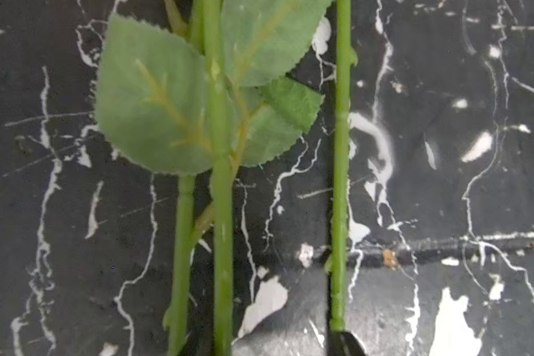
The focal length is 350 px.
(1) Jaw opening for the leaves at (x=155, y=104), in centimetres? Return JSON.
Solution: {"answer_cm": 2.8}
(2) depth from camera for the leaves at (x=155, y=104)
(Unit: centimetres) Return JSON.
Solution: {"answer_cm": 9.2}
